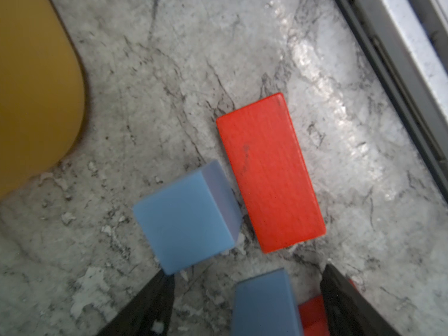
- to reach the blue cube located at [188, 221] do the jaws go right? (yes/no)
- No
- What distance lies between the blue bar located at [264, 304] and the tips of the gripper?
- 1.4 centimetres
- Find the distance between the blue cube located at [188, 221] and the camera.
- 7.1 centimetres
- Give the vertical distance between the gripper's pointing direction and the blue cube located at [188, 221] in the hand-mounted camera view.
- Up 3.8 centimetres
